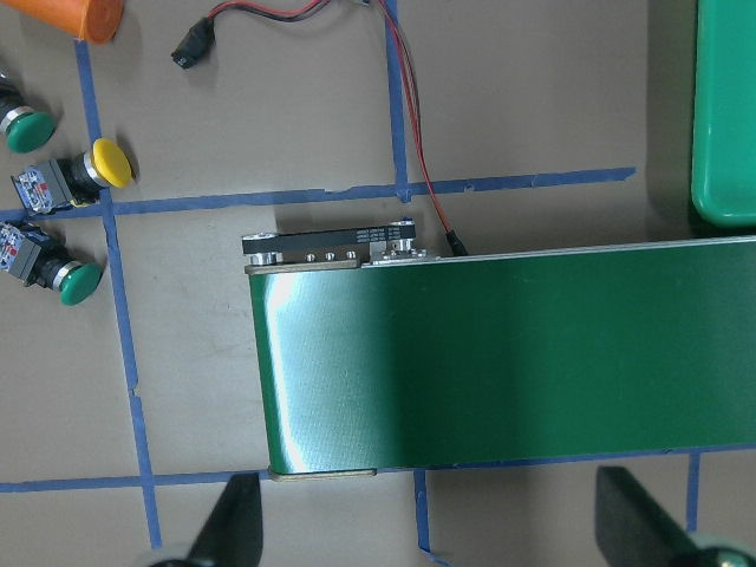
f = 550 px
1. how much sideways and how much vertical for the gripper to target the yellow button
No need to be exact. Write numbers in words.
left by nine inches; up by five inches
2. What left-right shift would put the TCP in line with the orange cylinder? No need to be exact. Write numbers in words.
left by nine inches
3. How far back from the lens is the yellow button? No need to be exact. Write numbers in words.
sixteen inches
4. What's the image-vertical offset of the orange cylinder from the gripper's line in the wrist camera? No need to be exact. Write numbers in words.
up by nine inches
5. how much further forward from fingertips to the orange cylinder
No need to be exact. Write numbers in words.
ten inches
